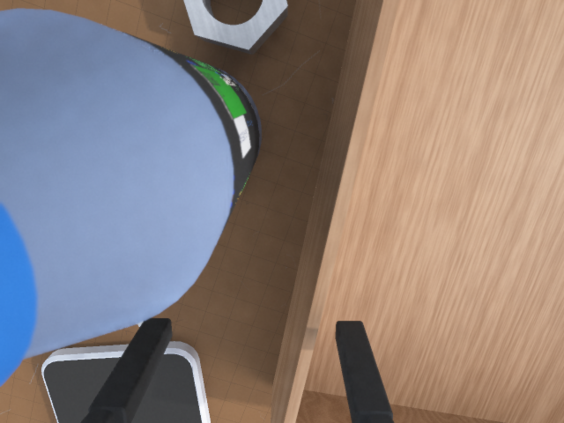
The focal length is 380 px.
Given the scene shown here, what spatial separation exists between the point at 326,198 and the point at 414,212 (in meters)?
0.054

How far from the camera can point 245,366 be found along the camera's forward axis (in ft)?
0.608

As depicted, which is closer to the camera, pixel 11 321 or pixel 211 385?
pixel 11 321

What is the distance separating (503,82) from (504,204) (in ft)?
0.157

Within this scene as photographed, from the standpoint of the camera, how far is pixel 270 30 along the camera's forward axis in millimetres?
133

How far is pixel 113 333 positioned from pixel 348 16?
0.171m

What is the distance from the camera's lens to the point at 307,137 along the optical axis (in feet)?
0.502

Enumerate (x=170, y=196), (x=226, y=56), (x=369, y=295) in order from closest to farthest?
(x=170, y=196) < (x=226, y=56) < (x=369, y=295)

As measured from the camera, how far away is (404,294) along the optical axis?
169mm

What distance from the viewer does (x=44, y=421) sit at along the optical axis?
19.7cm

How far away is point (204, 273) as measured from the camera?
0.171 meters

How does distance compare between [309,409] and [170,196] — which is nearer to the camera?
[170,196]

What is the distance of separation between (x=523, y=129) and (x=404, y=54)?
0.182ft

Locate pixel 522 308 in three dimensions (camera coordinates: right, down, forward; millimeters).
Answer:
(107, 43, 171)

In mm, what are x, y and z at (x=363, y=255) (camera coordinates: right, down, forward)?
(35, 19, 164)

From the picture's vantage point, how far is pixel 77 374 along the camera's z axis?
0.178 m

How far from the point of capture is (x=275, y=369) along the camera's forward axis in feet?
0.609
